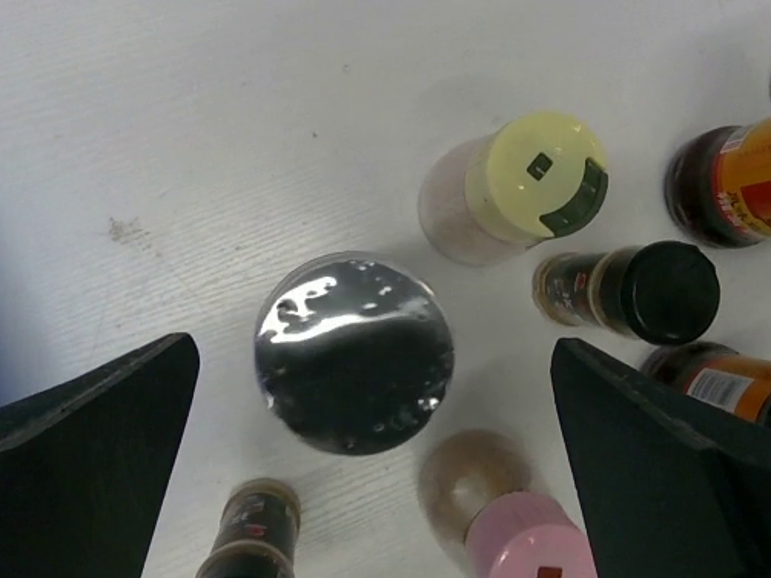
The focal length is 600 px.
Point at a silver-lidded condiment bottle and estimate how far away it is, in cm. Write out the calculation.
Location: (352, 332)
Endpoints: (354, 252), (354, 454)
Apparent span = 454 - 252 = 202 px
Physical span ≈ 5.6 cm
Depth = focal length · physical span / apparent span = 600 · 5.6 / 202 = 16.6 cm
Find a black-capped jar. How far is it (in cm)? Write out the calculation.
Location: (653, 292)
Endpoints: (626, 248), (626, 335)
Apparent span = 335 - 248 = 87 px
Physical span ≈ 3.4 cm
Depth = focal length · physical span / apparent span = 600 · 3.4 / 87 = 23.4 cm
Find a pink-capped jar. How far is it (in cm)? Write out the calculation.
Location: (527, 554)
Endpoints: (470, 567), (560, 505)
Apparent span = √((560 - 470)² + (567 - 505)²) = 109 px
Physical span ≈ 4.3 cm
Depth = focal length · physical span / apparent span = 600 · 4.3 / 109 = 23.7 cm
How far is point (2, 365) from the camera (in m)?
0.291
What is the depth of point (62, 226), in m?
0.295
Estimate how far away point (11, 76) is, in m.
0.291
